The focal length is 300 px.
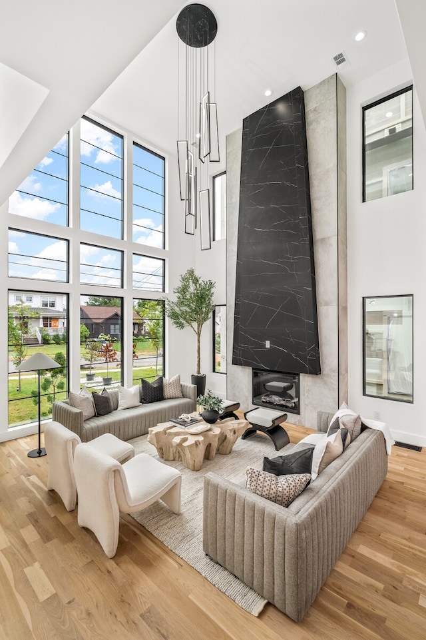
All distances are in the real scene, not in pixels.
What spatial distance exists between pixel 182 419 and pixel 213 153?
493cm

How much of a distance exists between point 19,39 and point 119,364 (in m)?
5.14

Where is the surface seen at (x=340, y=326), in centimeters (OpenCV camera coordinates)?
(196, 10, 466)

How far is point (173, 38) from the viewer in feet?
13.1

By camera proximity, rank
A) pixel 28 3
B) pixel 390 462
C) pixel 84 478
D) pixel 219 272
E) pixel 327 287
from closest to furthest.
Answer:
pixel 28 3, pixel 84 478, pixel 390 462, pixel 327 287, pixel 219 272

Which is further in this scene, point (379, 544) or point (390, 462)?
point (390, 462)

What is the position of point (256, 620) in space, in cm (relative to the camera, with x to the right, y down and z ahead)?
(25, 173, 175)

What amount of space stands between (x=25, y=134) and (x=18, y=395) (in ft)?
12.8

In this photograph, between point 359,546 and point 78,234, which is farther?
point 78,234

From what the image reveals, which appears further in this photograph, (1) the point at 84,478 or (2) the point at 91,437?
(2) the point at 91,437

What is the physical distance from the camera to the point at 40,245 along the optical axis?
4.85 meters

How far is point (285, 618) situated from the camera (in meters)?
1.76

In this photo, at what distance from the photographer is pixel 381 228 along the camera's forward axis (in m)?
4.51

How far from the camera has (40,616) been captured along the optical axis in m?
1.77

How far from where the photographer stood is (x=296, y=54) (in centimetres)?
425

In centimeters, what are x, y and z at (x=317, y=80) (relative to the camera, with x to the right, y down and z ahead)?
(164, -374, 475)

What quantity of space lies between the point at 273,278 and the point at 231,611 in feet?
14.0

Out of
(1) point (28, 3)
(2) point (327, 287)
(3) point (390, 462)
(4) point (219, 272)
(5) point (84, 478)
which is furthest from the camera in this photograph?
(4) point (219, 272)

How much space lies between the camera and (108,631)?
5.51ft

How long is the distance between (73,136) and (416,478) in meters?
6.92

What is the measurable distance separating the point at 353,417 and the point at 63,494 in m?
2.79

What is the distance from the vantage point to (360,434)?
291 centimetres

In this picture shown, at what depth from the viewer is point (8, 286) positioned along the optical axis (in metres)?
4.42
